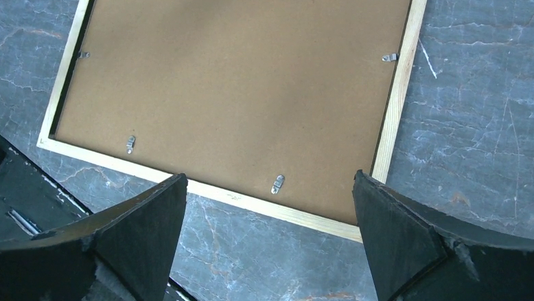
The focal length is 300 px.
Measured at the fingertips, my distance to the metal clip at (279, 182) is 20.0 cm.
